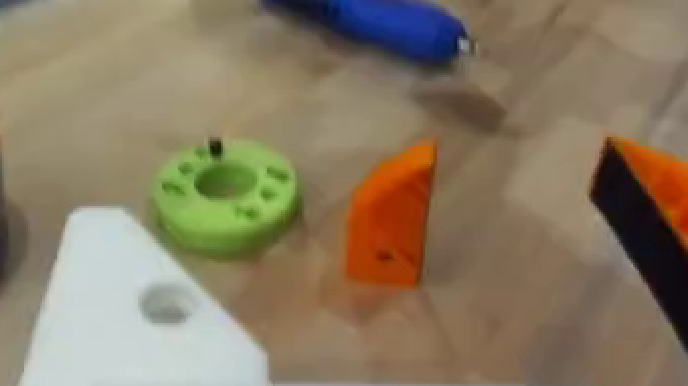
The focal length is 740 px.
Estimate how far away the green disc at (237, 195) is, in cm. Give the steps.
Physical size ≈ 8.4 cm
Endpoints: (158, 215), (295, 181)
Apparent size = sqrt((295 - 158)^2 + (215 - 181)^2) = 141 px
Distance from the camera = focal length * physical size / apparent size = 740 * 8.4 / 141 = 44.1 cm
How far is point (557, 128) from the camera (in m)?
0.52
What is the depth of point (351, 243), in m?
0.39
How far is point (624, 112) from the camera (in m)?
0.53
